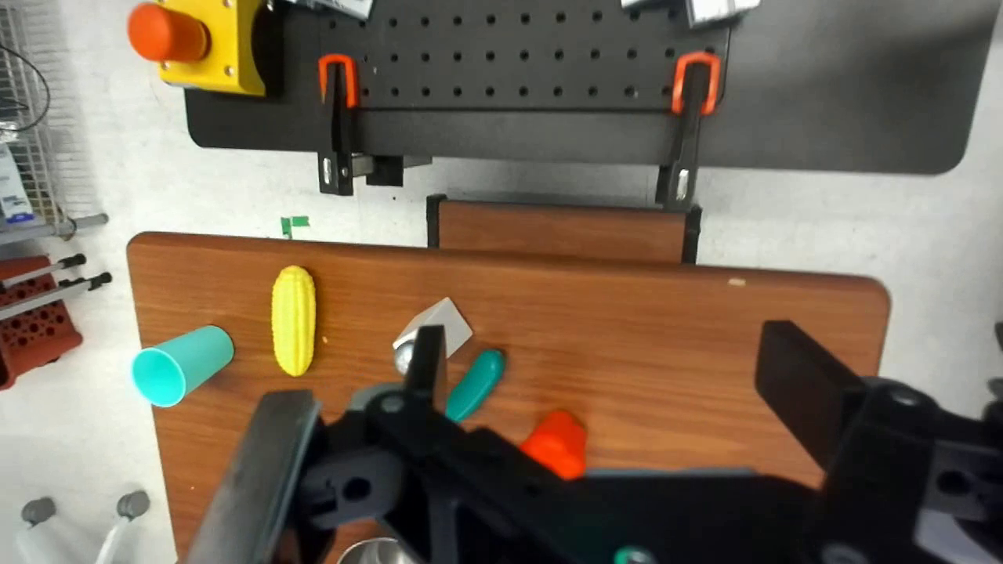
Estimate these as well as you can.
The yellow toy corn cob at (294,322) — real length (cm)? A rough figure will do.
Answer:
9
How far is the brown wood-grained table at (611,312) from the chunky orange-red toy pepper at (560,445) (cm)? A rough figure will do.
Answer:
10
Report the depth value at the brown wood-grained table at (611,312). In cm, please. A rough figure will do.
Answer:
42
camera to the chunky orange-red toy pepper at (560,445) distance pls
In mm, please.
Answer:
392
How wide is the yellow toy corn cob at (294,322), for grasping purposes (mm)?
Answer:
36
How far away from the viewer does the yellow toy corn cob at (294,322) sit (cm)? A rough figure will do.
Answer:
47
